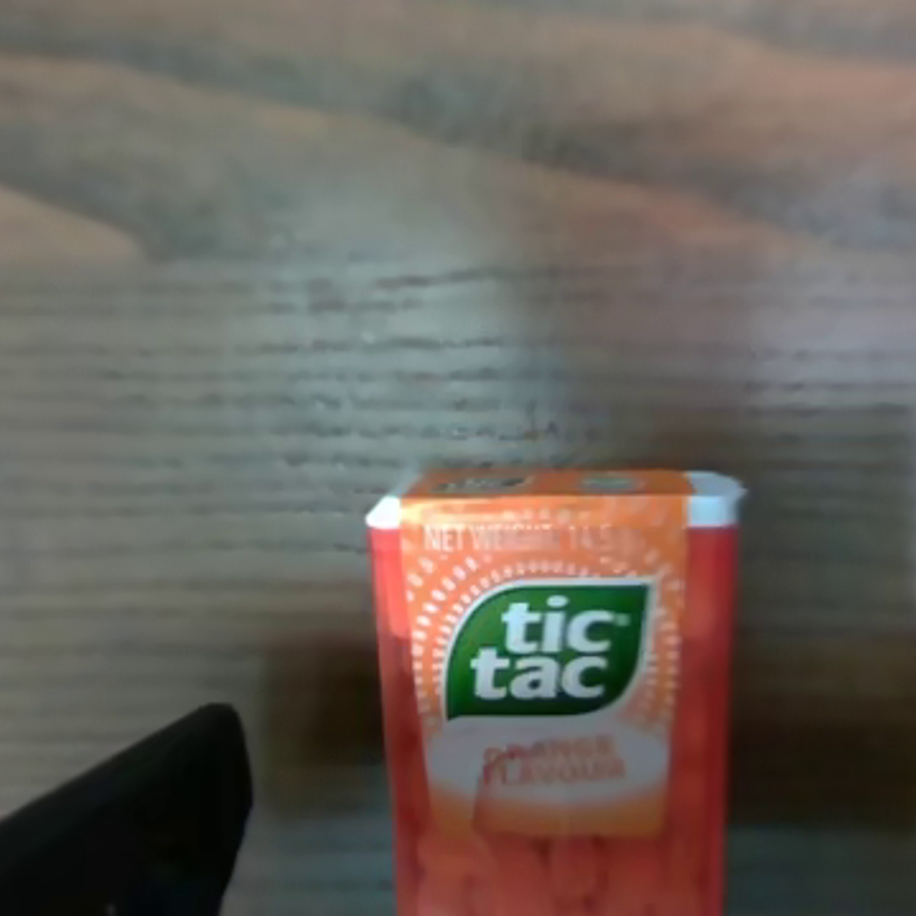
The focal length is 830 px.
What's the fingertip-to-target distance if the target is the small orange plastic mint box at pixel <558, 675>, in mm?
19 millimetres, roughly.
